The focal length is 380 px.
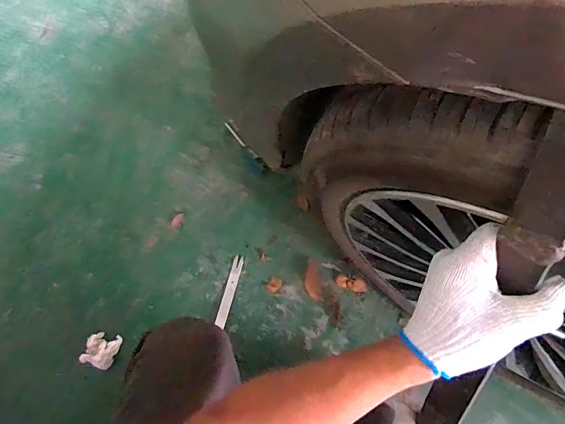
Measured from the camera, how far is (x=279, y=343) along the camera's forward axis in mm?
832

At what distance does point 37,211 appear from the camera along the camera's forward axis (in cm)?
95.4

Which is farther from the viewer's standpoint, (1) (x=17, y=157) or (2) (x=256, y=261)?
(1) (x=17, y=157)

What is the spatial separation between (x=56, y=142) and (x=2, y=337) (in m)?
0.492

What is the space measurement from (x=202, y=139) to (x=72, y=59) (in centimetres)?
50.7

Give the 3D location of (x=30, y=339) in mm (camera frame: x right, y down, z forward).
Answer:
(-559, 284, 847)

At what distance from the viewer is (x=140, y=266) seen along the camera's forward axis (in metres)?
0.910

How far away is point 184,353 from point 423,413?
28.5 centimetres

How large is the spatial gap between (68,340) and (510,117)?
3.021ft

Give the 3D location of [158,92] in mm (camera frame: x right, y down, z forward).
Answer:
(-324, -311, 997)

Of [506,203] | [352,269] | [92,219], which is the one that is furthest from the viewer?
[92,219]

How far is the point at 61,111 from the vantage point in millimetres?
1037

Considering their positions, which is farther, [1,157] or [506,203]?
[1,157]

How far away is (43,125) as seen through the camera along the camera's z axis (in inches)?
40.21

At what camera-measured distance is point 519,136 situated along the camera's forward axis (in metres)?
0.267

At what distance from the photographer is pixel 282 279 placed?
2.838ft

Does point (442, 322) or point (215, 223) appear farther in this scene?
point (215, 223)

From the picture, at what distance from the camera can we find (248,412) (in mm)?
349

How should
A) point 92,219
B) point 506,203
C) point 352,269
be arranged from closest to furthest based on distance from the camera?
point 506,203
point 352,269
point 92,219

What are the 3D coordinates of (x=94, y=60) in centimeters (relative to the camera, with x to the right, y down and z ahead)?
(-51.9, -41.9, 105.5)

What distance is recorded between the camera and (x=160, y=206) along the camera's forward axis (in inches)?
36.90

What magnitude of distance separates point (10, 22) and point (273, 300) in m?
1.165

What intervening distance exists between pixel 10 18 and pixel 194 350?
1.259 metres
